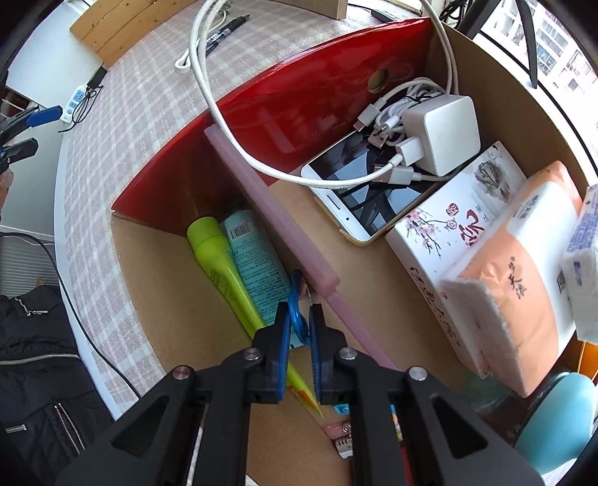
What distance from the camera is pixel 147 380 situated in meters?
0.176

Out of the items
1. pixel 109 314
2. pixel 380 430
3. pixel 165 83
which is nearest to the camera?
pixel 380 430

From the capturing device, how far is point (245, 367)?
0.232 feet

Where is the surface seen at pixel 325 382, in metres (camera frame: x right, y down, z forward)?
(0.009, 0.045, 0.068)

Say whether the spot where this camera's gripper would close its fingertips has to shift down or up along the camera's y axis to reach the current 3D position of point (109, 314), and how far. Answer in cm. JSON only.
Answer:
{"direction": "down", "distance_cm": 4.2}

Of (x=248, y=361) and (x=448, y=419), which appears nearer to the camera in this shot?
(x=448, y=419)

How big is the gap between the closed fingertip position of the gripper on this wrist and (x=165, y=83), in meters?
0.351

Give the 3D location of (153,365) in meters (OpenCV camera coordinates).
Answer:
(-0.147, 0.117, 0.175)

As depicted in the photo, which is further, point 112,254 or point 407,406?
point 112,254

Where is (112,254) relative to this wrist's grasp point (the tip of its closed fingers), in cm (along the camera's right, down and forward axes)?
(-21.9, -3.1, 7.3)

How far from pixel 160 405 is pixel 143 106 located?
0.363 metres

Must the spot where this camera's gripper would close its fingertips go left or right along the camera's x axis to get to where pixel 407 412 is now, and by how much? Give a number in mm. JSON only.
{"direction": "right", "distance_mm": 32}

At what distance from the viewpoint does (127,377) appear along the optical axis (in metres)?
0.183

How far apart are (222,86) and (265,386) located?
268 mm

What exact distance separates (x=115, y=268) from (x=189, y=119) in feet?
0.605

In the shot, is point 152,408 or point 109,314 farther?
point 109,314

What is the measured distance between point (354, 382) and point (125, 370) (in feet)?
0.898

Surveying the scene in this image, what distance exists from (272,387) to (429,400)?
0.051 m

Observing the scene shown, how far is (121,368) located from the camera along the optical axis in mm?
186

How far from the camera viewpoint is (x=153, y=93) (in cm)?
22.8

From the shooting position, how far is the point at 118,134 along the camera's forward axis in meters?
0.234

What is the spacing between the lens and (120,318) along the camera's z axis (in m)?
0.191

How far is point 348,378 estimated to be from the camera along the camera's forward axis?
69 millimetres

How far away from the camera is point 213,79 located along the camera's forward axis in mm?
201

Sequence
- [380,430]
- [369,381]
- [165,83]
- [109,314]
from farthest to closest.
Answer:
[165,83] > [109,314] > [369,381] > [380,430]

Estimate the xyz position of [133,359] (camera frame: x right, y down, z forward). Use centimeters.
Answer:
(-18.4, 12.1, 18.2)

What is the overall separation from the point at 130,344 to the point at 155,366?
0.146ft
